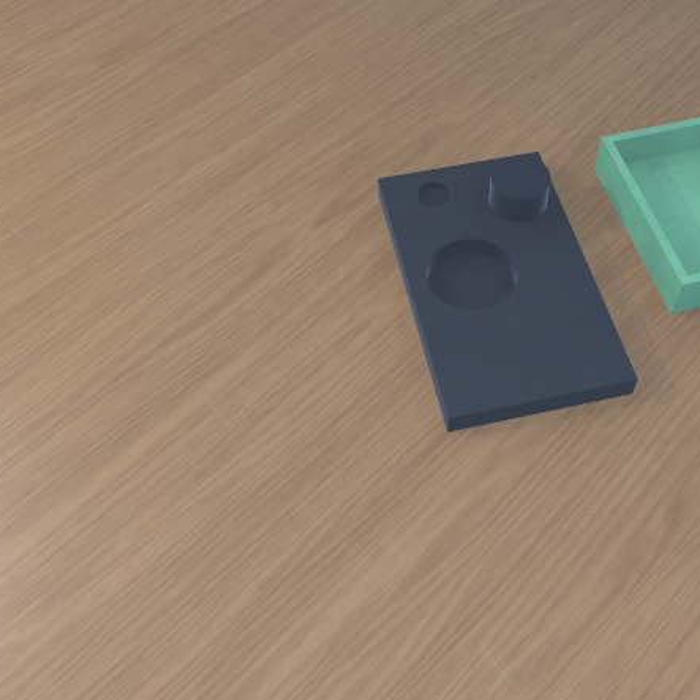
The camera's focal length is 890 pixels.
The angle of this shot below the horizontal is 56 degrees.
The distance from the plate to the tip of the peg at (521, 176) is 0.018 m.
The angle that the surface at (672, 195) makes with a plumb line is 90 degrees.
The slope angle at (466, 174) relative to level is 0 degrees.
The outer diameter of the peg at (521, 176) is 0.031 m.
